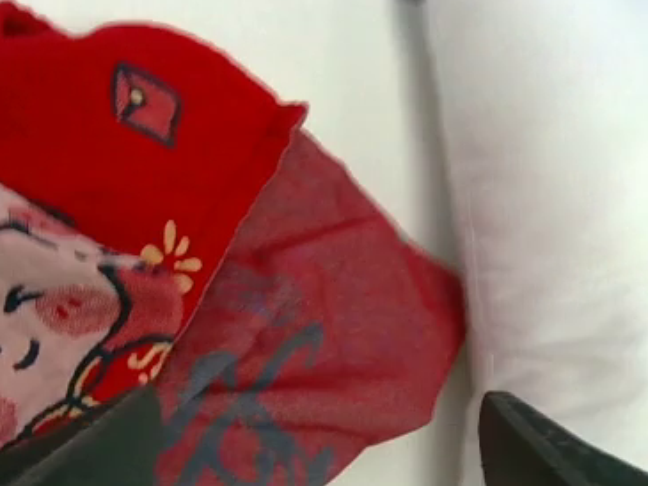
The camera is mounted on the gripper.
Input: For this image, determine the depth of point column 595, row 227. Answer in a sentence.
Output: The photo places point column 595, row 227 at a depth of 426 mm.
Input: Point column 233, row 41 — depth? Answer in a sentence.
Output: From the viewpoint of this photo, point column 233, row 41 is 461 mm away.
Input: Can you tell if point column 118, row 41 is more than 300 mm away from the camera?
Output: yes
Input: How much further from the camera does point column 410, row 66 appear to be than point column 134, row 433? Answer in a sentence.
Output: The extra depth of point column 410, row 66 over point column 134, row 433 is 427 mm.
